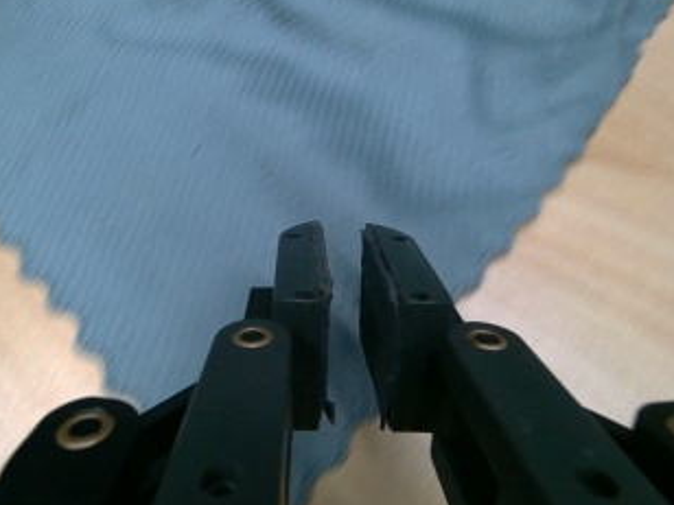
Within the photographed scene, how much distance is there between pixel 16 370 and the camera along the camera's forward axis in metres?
0.108

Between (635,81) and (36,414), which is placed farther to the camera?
(635,81)

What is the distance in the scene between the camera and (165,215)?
0.424 feet

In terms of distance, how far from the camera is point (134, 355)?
112mm

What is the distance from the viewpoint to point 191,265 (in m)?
0.123

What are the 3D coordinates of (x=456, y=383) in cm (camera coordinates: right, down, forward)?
(1.7, 1.9, 6.9)

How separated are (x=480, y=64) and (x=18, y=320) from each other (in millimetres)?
158

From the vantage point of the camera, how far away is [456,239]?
13.1 centimetres

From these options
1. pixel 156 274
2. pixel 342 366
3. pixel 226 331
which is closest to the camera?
pixel 226 331

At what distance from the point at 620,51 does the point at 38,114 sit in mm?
194

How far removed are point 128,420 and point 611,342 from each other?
112 millimetres

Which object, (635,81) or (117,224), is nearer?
(117,224)

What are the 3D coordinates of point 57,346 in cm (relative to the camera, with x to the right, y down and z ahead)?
(-6.8, 2.3, 11.1)

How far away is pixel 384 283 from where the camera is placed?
8.5 centimetres

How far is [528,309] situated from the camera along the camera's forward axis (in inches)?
4.86

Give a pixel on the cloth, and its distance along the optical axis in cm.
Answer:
(224, 127), 14.4 cm

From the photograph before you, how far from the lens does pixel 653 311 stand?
125mm

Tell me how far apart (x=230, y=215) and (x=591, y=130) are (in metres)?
0.113
